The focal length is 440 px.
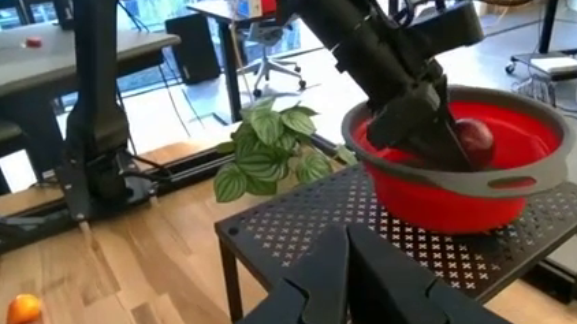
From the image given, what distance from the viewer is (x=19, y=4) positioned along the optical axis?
3.178m

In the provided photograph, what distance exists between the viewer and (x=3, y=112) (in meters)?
0.926

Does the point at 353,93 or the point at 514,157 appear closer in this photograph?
the point at 514,157

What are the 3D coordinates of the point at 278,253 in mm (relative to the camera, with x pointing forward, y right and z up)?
(386, -8, -80)

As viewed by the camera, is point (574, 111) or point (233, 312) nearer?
point (233, 312)

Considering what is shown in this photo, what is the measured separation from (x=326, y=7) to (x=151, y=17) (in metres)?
3.558

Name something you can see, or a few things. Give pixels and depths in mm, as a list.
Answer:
- ball (477, 134): 373 mm

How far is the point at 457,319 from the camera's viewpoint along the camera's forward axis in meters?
0.060

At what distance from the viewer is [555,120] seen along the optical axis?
38.7 cm

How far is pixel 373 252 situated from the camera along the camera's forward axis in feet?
0.281

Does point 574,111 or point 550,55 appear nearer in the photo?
point 574,111

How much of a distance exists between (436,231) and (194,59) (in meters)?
3.485

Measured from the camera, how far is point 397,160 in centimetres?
40.9

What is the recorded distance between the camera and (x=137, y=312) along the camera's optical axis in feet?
1.722

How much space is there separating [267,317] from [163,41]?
1194 millimetres

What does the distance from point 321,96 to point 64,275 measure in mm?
3061

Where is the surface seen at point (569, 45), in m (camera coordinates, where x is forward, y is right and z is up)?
(3.840, 2.530, 1.047)

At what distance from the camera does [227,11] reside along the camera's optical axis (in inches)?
109.03
